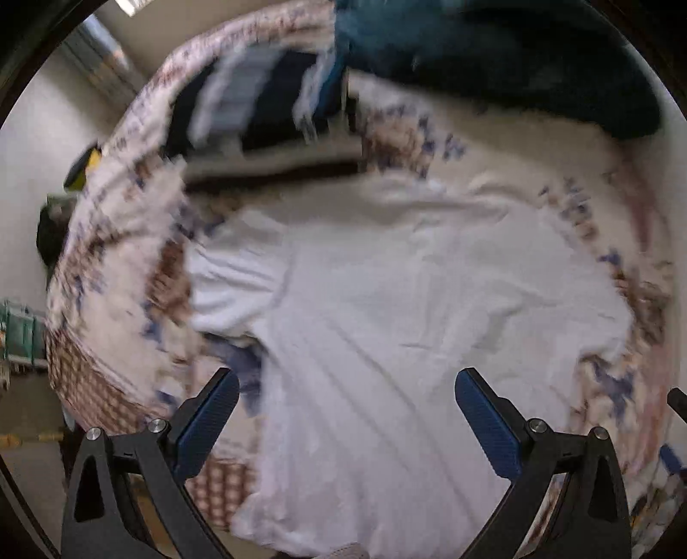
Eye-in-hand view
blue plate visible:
0
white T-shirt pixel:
(387, 327)
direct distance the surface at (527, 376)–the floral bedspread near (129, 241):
30.2 in
